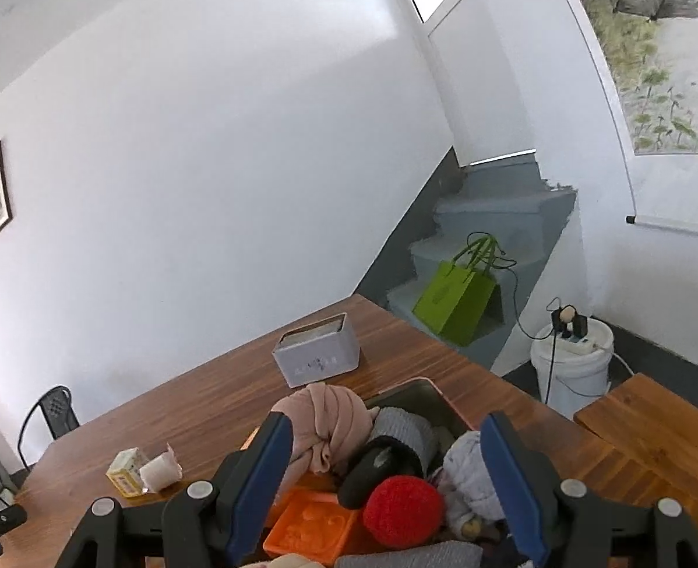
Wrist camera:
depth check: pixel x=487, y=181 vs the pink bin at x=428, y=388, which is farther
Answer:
My answer is pixel x=487, y=181.
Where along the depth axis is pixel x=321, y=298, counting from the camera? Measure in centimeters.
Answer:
Maybe 199.9 cm.
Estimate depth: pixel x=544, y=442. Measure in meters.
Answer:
The camera is 0.229 m from pixel x=544, y=442.
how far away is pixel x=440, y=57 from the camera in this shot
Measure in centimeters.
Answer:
It's 171.8 cm away.
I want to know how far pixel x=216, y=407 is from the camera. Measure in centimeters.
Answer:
Close to 52.6 cm.
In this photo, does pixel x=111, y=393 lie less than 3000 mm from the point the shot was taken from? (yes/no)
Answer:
yes
